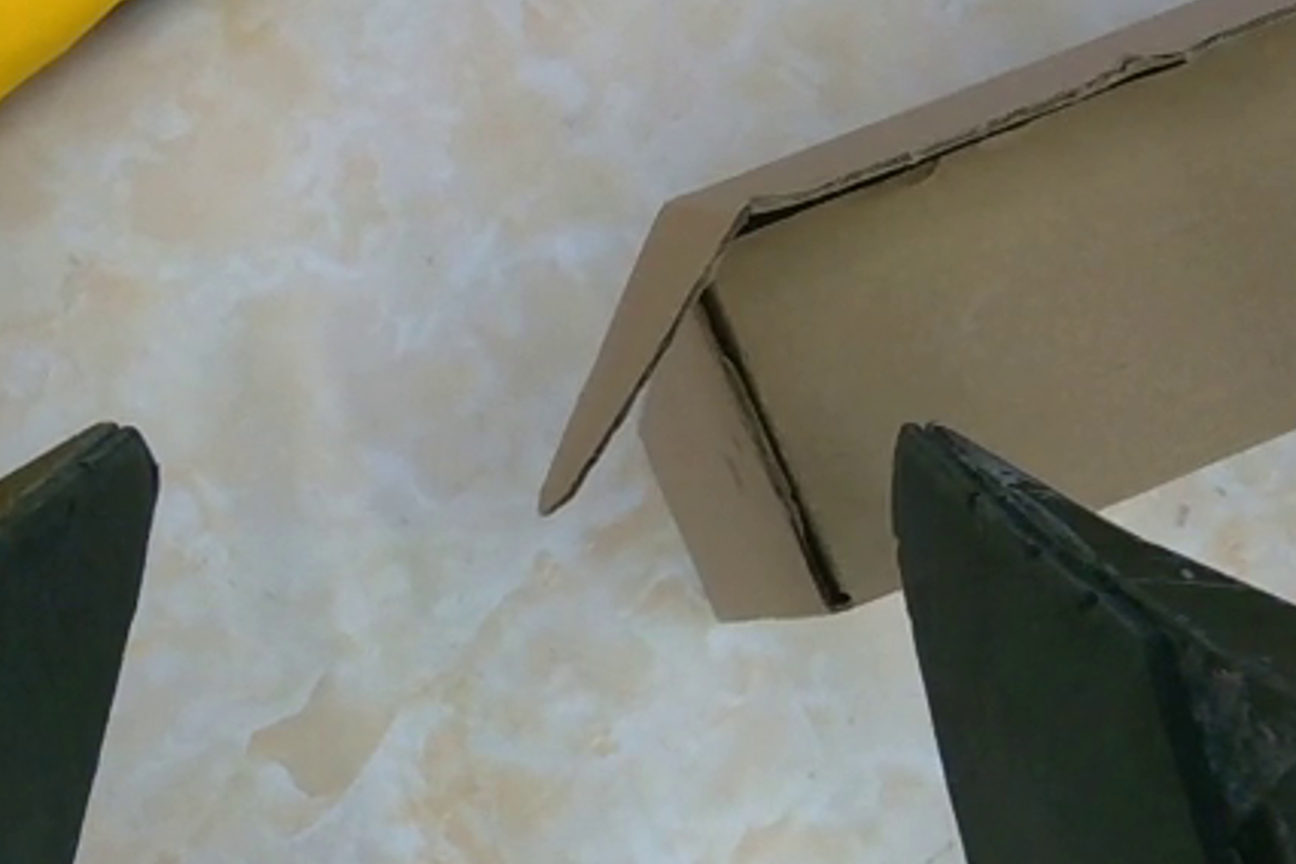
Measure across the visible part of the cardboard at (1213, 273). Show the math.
Real size: about 6.7 cm
Opposite edges: (1121, 33), (1274, 433)
Apparent size = sqrt((1274 - 1121)^2 + (433 - 33)^2) = 428 px
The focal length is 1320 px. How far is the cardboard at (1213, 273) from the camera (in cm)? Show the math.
Distance from the camera = focal length * real size / apparent size = 1320 * 6.7 / 428 = 20.7 cm
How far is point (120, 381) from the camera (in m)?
0.407
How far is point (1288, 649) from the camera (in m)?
0.086
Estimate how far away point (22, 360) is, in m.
0.412
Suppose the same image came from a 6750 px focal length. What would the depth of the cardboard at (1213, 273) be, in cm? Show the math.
Distance from the camera = focal length * real size / apparent size = 6750 * 6.7 / 428 = 105.7 cm
